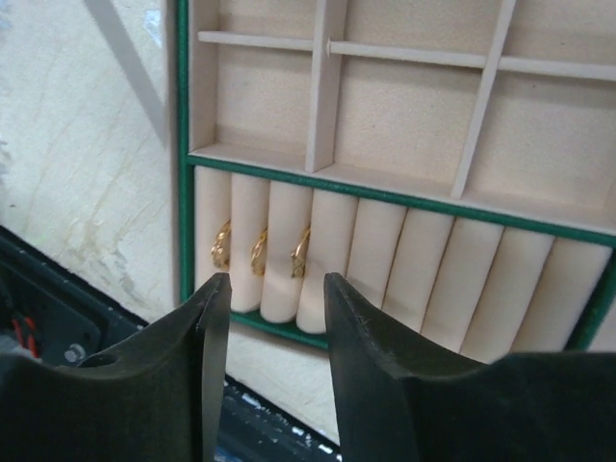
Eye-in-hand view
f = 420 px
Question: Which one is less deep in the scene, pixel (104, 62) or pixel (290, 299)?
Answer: pixel (290, 299)

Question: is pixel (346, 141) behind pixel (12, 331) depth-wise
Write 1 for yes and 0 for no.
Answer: 0

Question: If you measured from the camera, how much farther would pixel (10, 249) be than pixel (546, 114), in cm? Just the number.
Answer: 16

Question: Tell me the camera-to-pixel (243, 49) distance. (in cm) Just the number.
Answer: 15

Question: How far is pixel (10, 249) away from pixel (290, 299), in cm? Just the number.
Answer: 24

